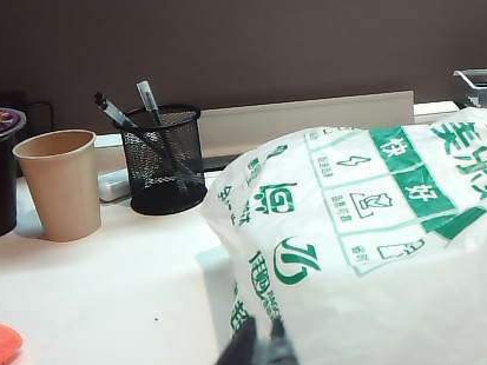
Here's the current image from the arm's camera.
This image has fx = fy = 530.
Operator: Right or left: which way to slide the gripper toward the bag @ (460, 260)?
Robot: Right!
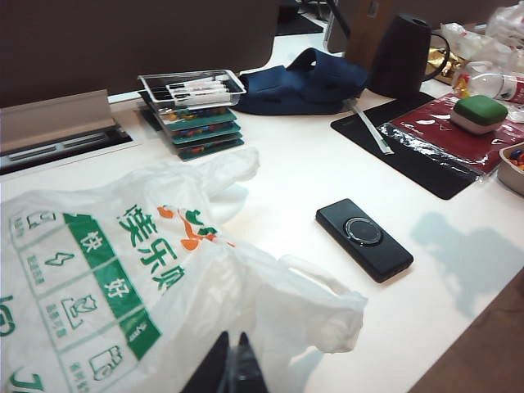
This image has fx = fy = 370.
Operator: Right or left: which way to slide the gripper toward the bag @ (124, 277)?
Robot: Left!
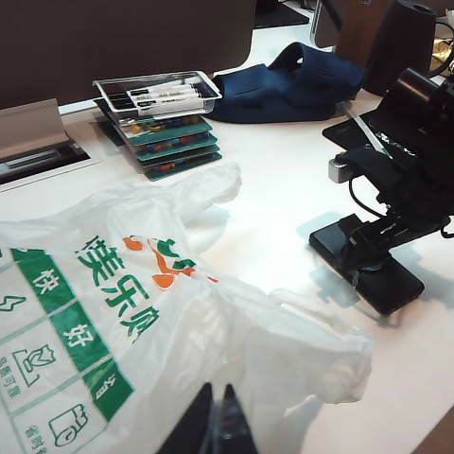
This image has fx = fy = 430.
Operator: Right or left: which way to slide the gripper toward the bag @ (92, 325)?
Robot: Left!
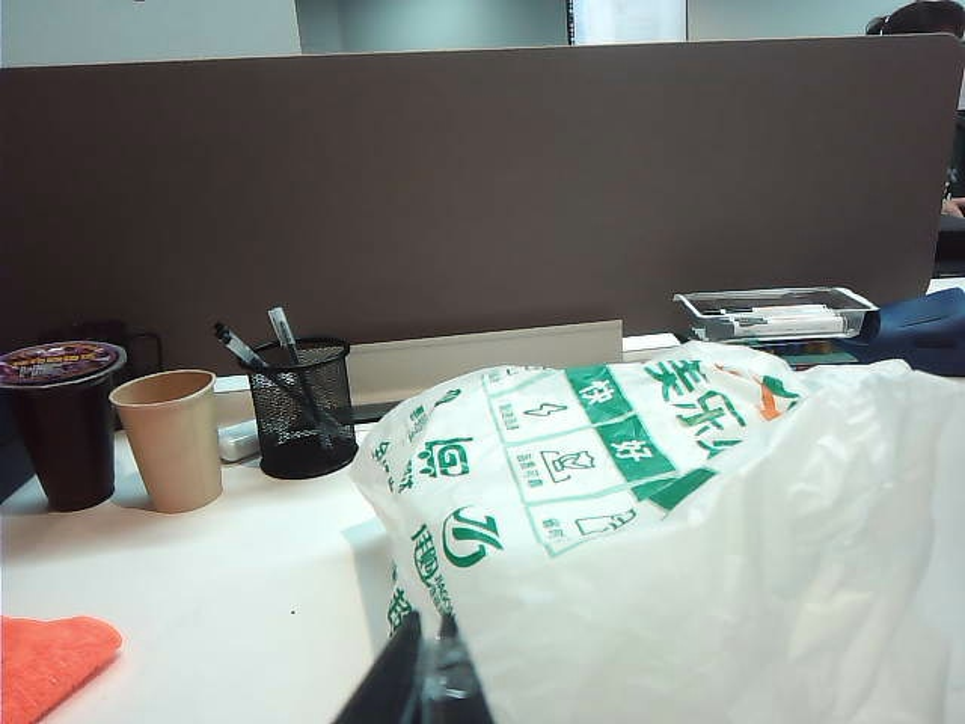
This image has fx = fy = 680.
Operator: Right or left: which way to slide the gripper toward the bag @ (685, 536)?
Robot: Right!
